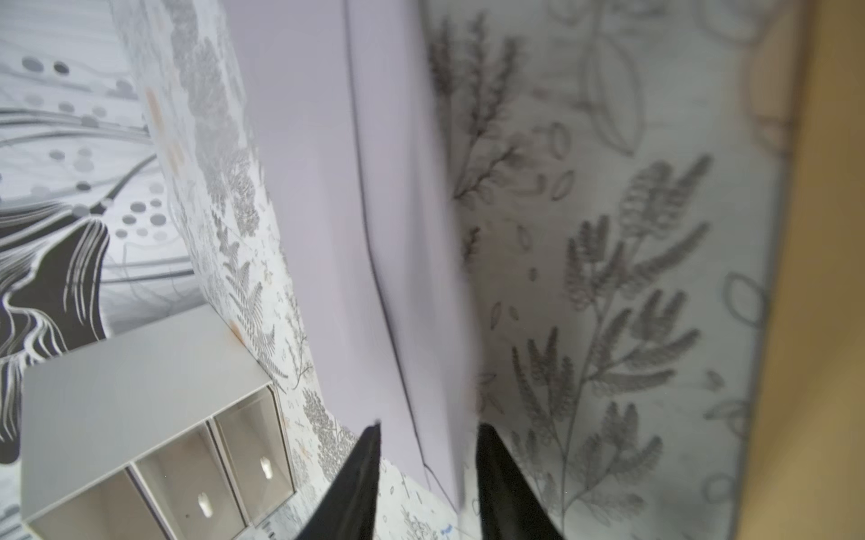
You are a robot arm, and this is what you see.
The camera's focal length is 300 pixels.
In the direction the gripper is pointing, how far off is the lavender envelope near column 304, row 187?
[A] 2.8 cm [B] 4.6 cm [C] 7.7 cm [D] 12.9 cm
C
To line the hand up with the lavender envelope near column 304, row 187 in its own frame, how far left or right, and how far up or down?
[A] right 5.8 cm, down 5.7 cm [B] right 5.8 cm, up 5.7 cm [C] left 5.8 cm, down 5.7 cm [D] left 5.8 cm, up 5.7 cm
D
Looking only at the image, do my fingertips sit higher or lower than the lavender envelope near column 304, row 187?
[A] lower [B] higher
A
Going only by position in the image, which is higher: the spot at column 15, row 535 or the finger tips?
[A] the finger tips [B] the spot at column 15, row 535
A
